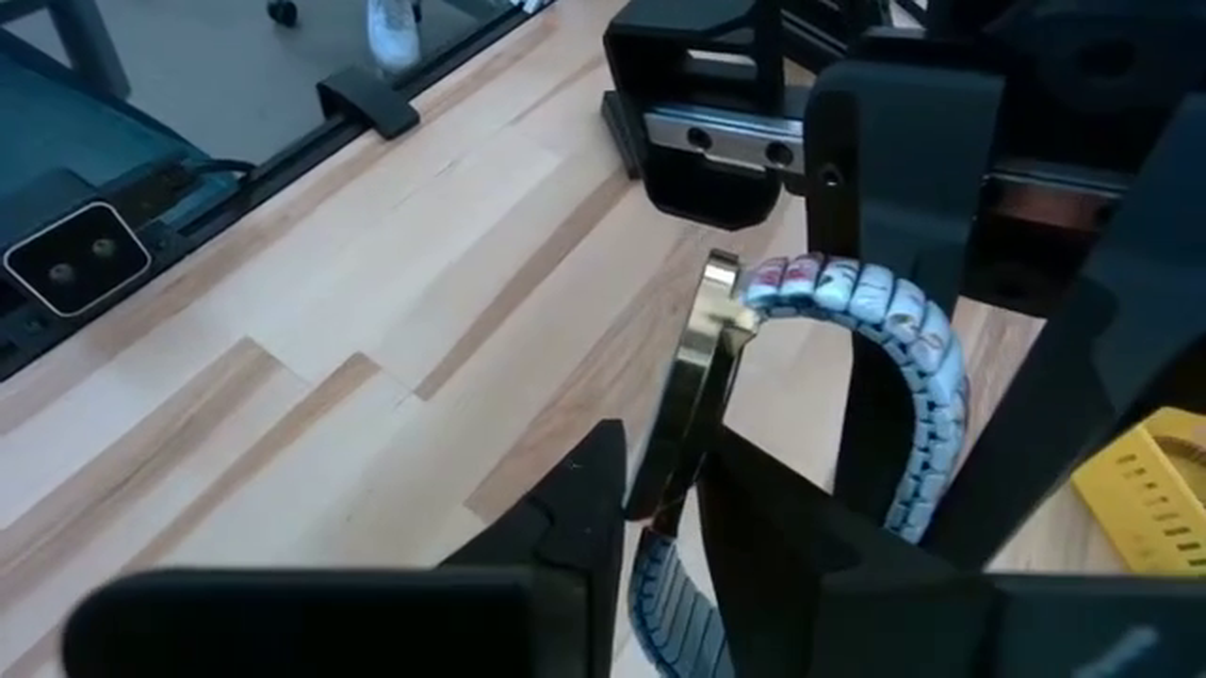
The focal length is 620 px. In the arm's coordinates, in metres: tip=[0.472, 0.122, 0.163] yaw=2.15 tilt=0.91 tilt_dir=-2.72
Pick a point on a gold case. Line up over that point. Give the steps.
Gold case: at (701, 358)
Spot straight below the gripper: (665, 448)
Error right in the image ≈ -0.003 m
Error up in the image ≈ 0.003 m
Image right, in the arm's axes = (cos(yaw), sin(yaw)) = (cos(2.15), sin(2.15)) = (-0.547, 0.837)
Image up, in the arm's axes = (-sin(yaw), cos(yaw)) = (-0.837, -0.547)
Move = error right × image right + error up × image up = -0.003 × (-0.547, 0.837) + 0.003 × (-0.837, -0.547) = (-0.001, -0.004) m
Target = tip + move = (0.472, 0.122) + (-0.001, -0.004) = (0.471, 0.118) m
Length of the move = √((-0.001)² + (-0.004)²) = 0.004 m
Lined up before moving (within 0.02 m)? 0.004 < 0.02, so yes
